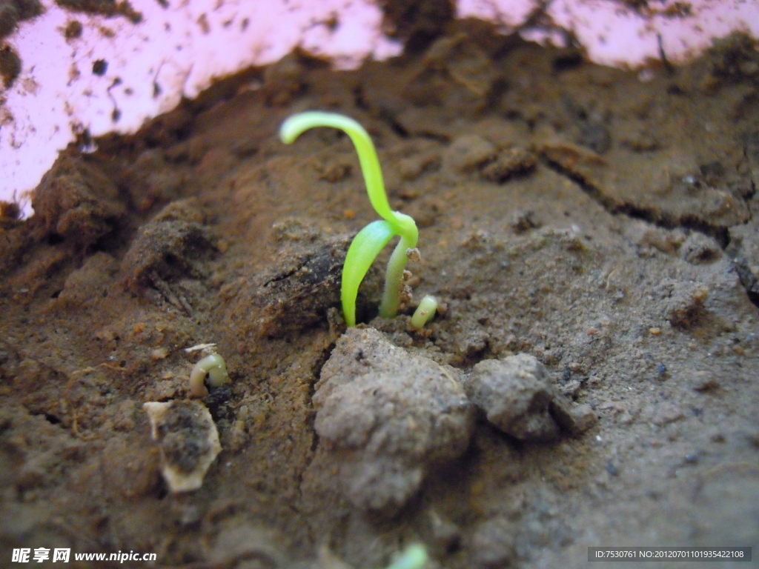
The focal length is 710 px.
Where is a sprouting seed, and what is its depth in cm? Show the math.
Location: (373, 229)
Edges: (333, 114), (394, 314)
Size in pixels = √((394 - 333)² + (314 - 114)²) = 209 px
Actual size ≈ 2.2 cm
Depth = focal length · actual size / size in pixels = 710 · 2.2 / 209 = 7.5 cm
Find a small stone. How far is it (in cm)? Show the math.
Location: (387, 418)
Edges: (366, 329), (407, 501)
Size in pixels = √((407 - 366)² + (501 - 329)²) = 177 px
Actual size ≈ 1.6 cm
Depth = focal length · actual size / size in pixels = 710 · 1.6 / 177 = 6.4 cm
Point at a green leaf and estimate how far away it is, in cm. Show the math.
Location: (361, 263)
Edges: (345, 322), (378, 221)
Size in pixels = √((378 - 345)² + (322 - 221)²) = 106 px
Actual size ≈ 1.1 cm
Depth = focal length · actual size / size in pixels = 710 · 1.1 / 106 = 7.4 cm
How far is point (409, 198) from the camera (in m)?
0.097
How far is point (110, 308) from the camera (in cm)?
8.5
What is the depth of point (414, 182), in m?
0.099
